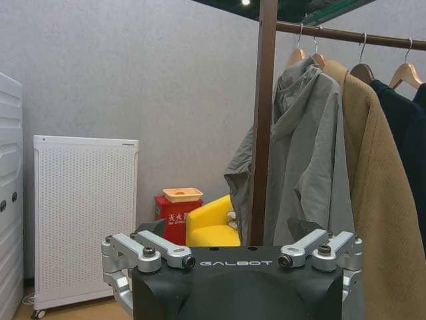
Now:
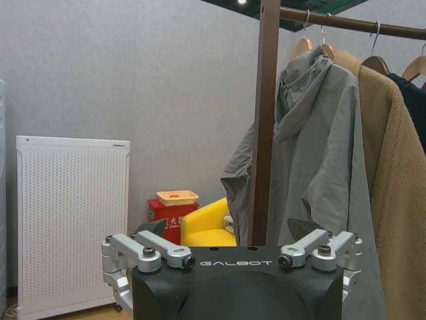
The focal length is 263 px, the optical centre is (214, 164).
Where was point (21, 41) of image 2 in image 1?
[36, 46]
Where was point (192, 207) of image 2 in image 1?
[197, 203]
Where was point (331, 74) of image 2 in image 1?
[320, 81]
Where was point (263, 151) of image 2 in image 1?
[261, 148]
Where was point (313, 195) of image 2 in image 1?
[302, 185]
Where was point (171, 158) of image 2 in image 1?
[177, 157]
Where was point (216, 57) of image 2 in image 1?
[220, 59]
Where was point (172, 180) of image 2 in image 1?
[177, 178]
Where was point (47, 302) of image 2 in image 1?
[61, 291]
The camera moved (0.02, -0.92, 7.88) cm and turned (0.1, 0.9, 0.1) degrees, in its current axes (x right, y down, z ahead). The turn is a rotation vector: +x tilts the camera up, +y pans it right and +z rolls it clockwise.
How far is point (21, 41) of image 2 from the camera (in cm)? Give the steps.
Match in image 1: (36, 46)
Lens distortion: small
Corrected for the turn = (36, 46) rotated by (-0.1, -0.9, -0.1) degrees = (30, 46)
Disparity in x = 30 − 21 = 9 px, too small to triangulate
Estimated depth ≈ 157.0 cm
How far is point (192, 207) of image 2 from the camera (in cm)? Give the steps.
Match in image 1: (197, 203)
Lens distortion: small
Corrected for the turn = (197, 203) rotated by (-0.1, -0.9, -0.1) degrees = (193, 204)
Disparity in y = 204 − 207 = -3 px, too small to triangulate
Estimated depth ≈ 199.7 cm
